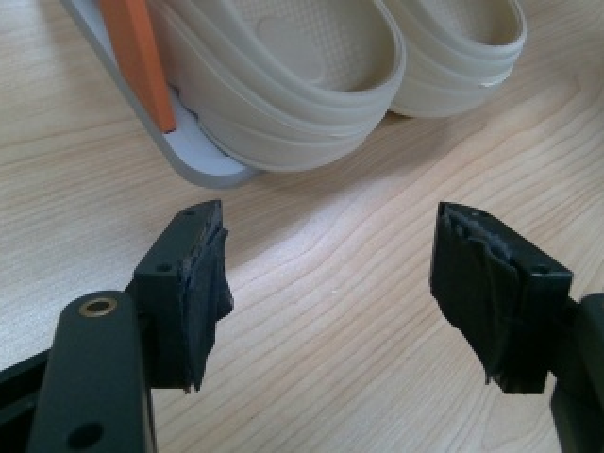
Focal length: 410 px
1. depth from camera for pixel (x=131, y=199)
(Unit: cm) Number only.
17.3
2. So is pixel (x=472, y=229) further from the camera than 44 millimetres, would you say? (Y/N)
Y
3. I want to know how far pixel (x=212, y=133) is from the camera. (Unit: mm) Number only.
178
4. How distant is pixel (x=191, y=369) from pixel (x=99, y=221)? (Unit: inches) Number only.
4.4
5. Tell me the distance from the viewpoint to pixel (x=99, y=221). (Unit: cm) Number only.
16.4
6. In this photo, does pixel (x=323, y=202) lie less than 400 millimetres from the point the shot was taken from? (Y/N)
Y
